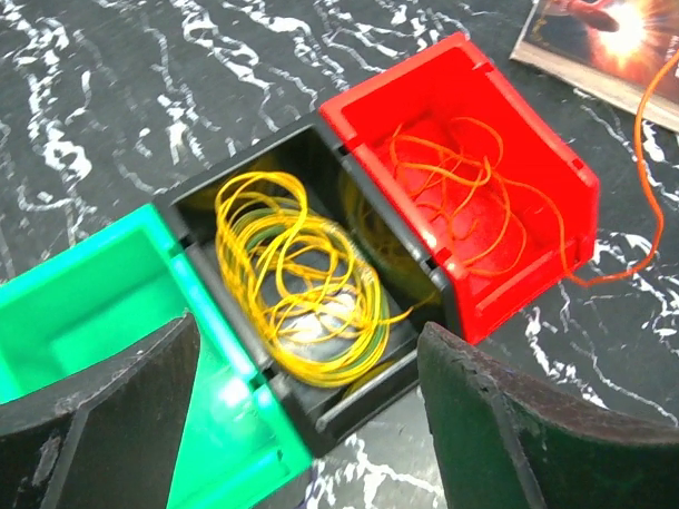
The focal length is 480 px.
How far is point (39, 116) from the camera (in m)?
0.387
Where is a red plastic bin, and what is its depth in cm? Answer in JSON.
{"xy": [446, 86], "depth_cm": 36.1}
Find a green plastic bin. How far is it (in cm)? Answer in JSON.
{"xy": [79, 306], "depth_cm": 31.7}
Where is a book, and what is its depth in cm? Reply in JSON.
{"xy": [603, 43], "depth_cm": 41.3}
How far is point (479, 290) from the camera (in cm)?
35.6
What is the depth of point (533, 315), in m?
0.356
